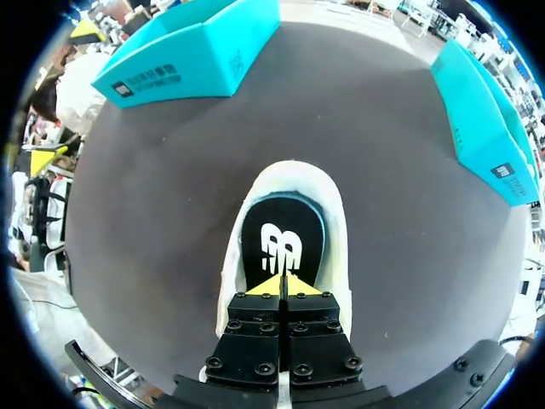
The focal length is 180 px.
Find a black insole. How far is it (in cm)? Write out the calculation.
Location: (283, 234)
Edge pixels: (241, 243), (325, 237)
Size in the image = √((325 − 241)² + (243 − 237)²) = 84 px
Actual size ≈ 5.8 cm
Depth = focal length × actual size / size in the image = 180 × 5.8 / 84 = 12.4 cm
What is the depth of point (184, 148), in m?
0.228
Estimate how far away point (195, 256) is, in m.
0.207
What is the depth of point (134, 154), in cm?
23.5
